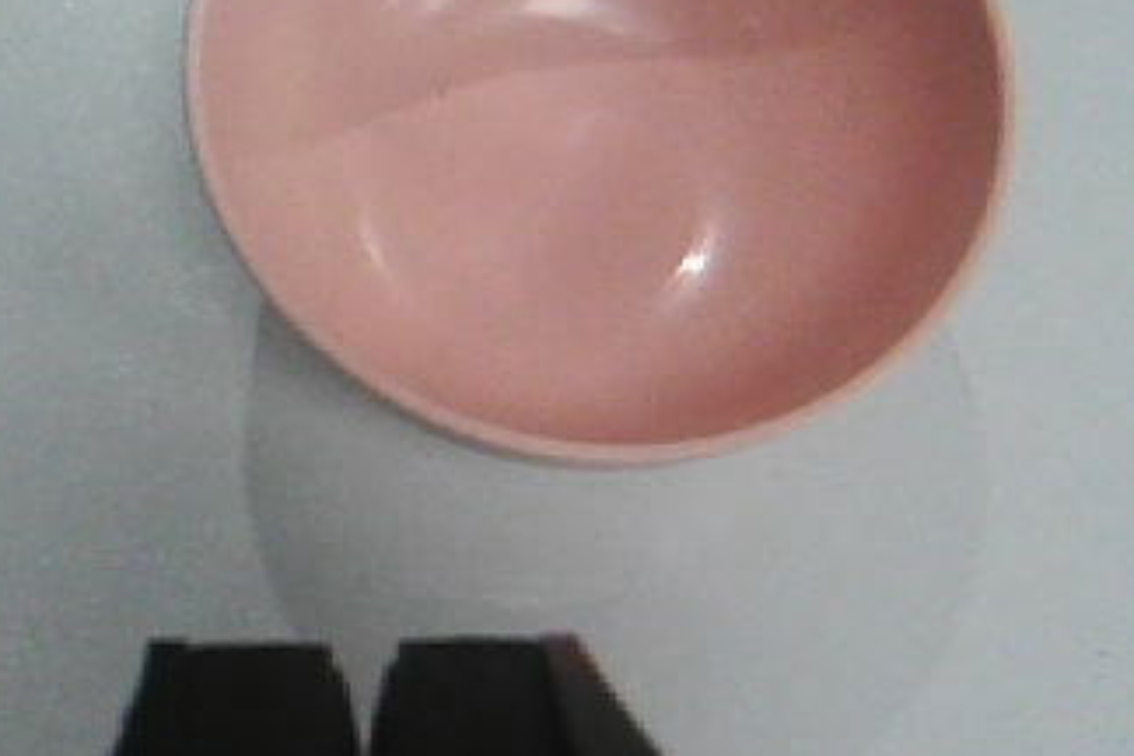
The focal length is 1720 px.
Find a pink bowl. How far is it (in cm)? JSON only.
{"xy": [603, 82], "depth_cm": 33.4}
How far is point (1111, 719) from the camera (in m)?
0.304
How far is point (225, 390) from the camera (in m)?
0.325
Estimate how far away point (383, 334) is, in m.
0.311
